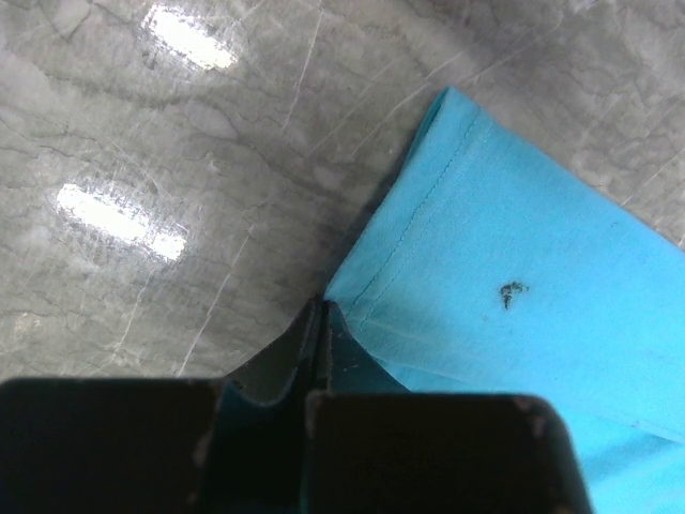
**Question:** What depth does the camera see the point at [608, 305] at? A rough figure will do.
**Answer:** 0.17 m.

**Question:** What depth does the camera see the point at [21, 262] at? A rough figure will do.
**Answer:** 0.13 m.

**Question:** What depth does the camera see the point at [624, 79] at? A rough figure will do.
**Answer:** 0.15 m.

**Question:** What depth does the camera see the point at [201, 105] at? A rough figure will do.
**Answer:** 0.12 m.

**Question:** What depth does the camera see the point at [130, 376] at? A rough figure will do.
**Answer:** 0.15 m.

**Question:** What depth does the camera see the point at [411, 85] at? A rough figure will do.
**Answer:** 0.13 m.

